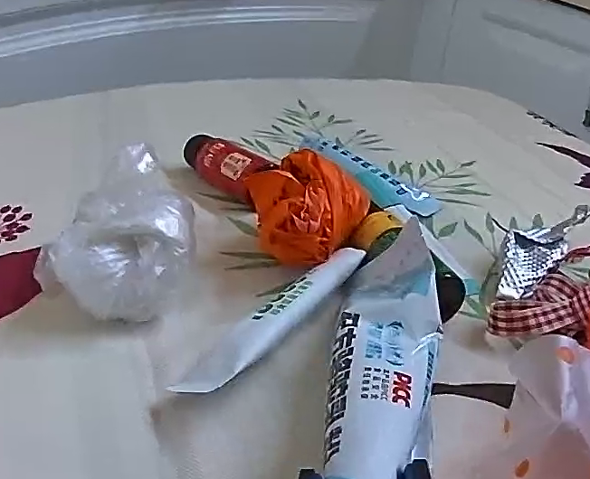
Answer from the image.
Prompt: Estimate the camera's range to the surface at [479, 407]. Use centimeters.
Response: 16.4 cm.

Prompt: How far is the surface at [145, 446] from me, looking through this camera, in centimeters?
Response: 14.3 cm.

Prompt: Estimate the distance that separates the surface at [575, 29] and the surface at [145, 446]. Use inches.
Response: 31.9 in.

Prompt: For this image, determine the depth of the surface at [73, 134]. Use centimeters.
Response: 35.3 cm.

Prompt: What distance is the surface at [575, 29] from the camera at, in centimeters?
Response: 70.5 cm.

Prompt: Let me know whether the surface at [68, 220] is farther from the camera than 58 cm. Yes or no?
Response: No.

